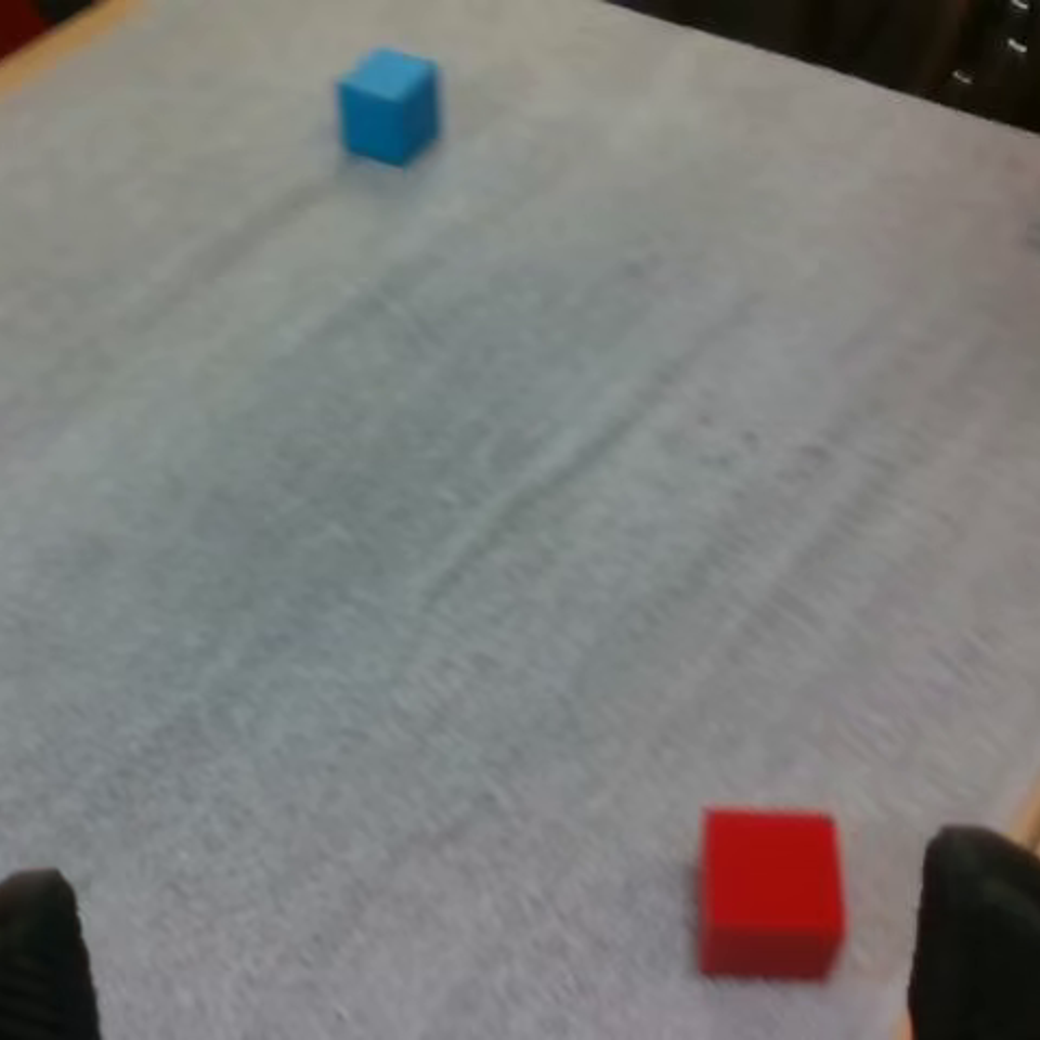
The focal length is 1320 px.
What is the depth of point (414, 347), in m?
0.616
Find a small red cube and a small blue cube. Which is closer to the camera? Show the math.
Small red cube: at (772, 865), depth: about 39.8 cm
Small blue cube: at (391, 120), depth: about 69.1 cm
Comparison: 39.8 < 69.1
Closer: small red cube
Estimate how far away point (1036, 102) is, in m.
1.292
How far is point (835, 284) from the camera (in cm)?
61.8
